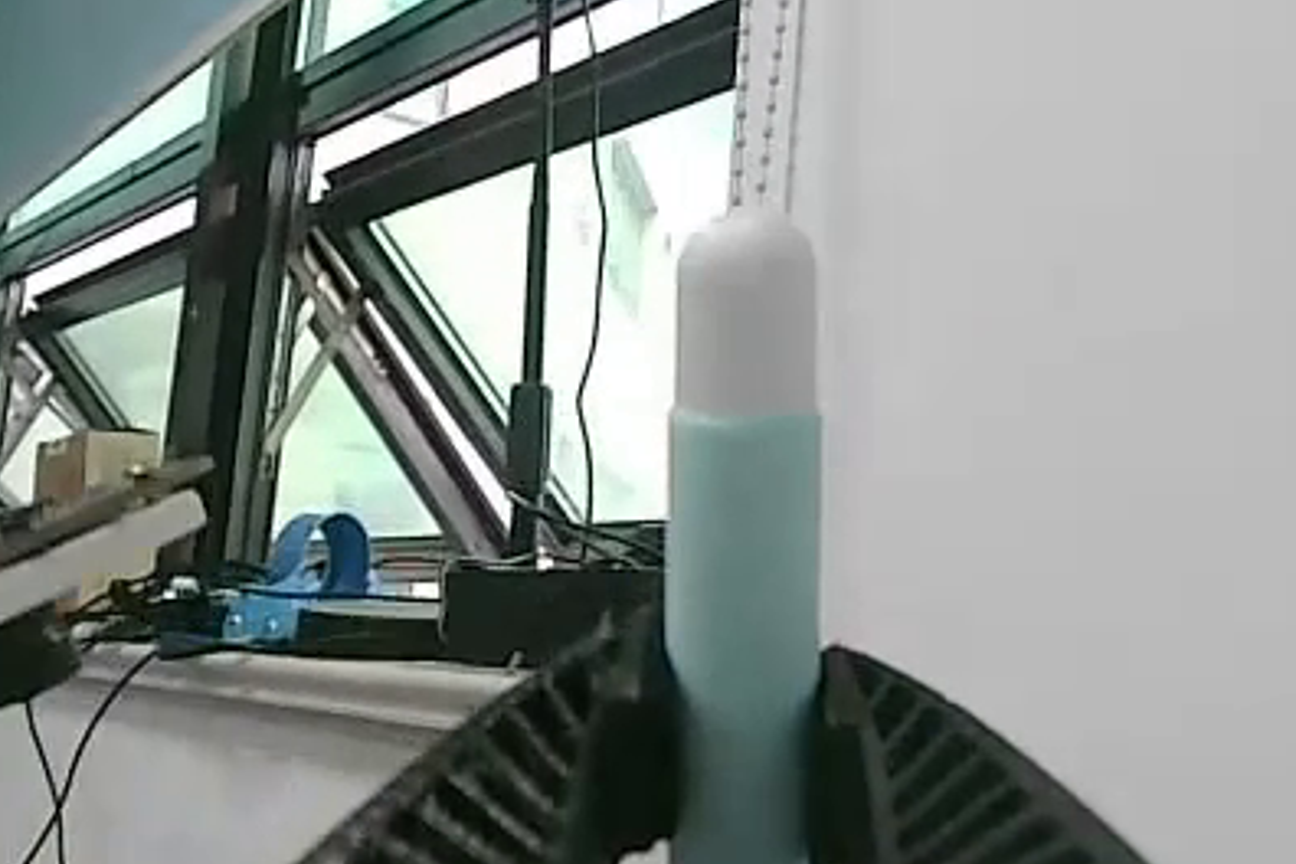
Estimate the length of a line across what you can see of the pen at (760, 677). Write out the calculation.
Real size: about 1.2 cm
Edges: (675, 677), (819, 677)
Size in pixels = 819 - 675 = 144 px
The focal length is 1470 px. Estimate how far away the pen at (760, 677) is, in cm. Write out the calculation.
Distance = focal length * real size / size in pixels = 1470 * 1.2 / 144 = 12.2 cm
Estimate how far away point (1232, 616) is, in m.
0.500
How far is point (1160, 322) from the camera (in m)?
0.531
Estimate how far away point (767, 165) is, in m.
0.674
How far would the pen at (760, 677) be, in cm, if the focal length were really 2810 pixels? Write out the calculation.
Distance = focal length * real size / size in pixels = 2810 * 1.2 / 144 = 23.4 cm
